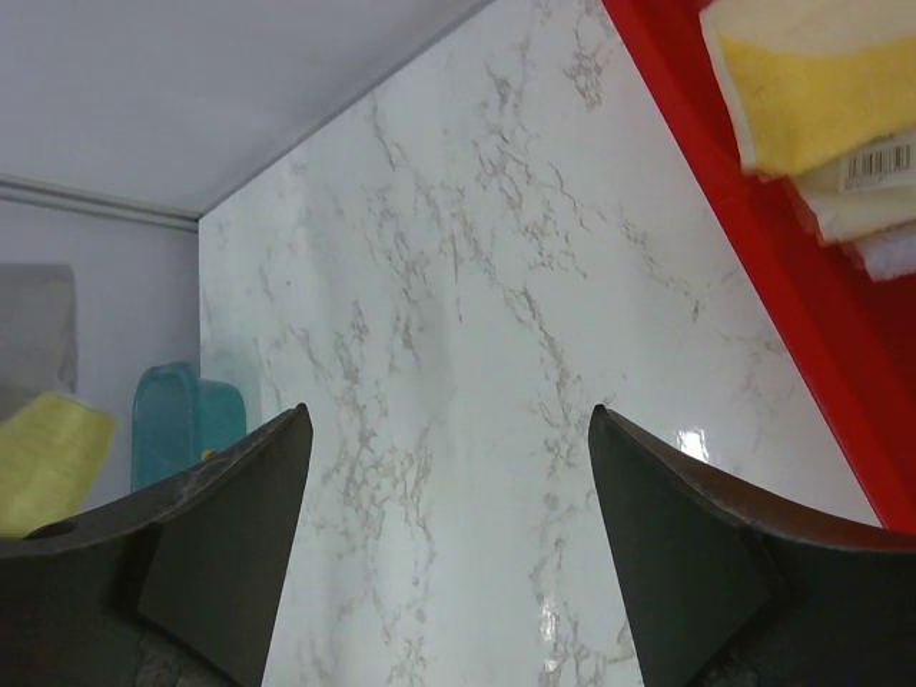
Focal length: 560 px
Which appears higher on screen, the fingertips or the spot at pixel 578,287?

the spot at pixel 578,287

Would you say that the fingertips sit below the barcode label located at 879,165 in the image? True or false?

true

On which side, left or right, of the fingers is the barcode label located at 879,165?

right

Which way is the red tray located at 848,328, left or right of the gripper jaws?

right

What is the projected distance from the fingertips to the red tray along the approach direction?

about 93 mm

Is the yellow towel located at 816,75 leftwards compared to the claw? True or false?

false

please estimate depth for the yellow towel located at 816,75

about 263 mm

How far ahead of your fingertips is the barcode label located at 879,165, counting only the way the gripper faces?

about 143 mm

